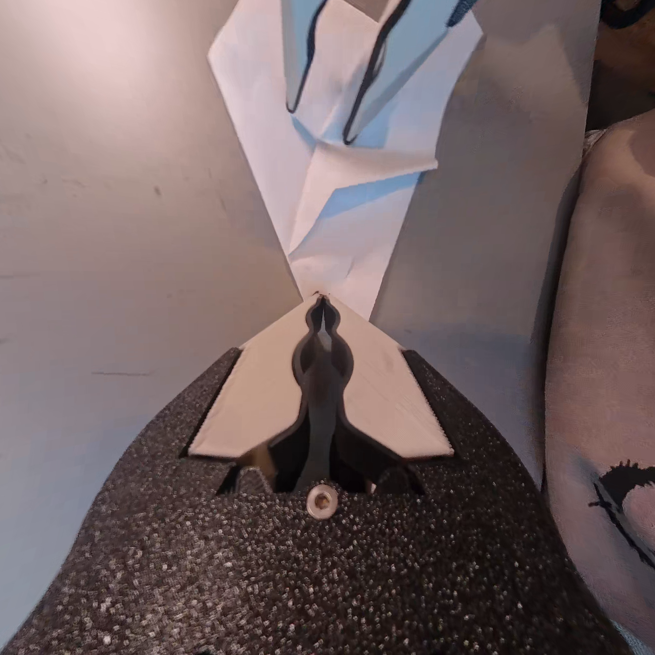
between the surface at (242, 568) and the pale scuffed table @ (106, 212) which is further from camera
pale scuffed table @ (106, 212)
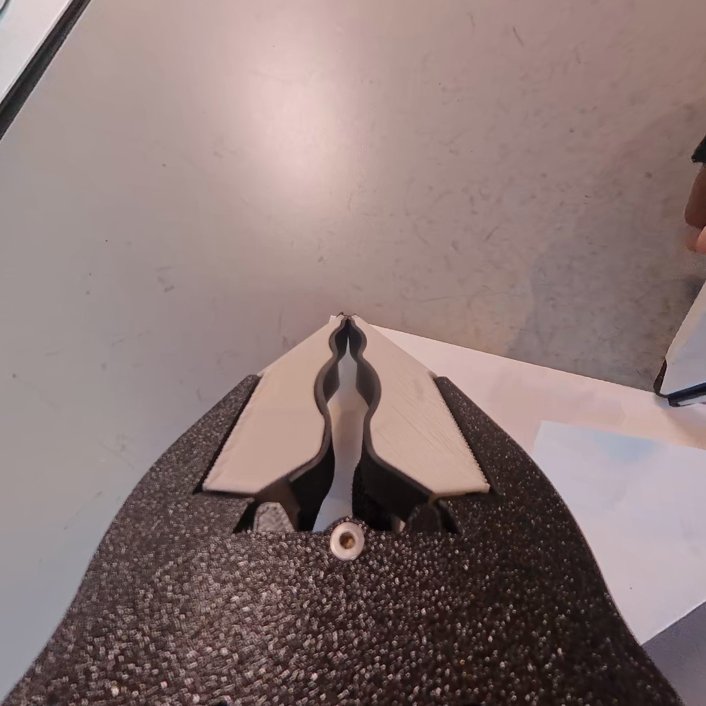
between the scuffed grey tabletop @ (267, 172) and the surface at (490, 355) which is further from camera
scuffed grey tabletop @ (267, 172)
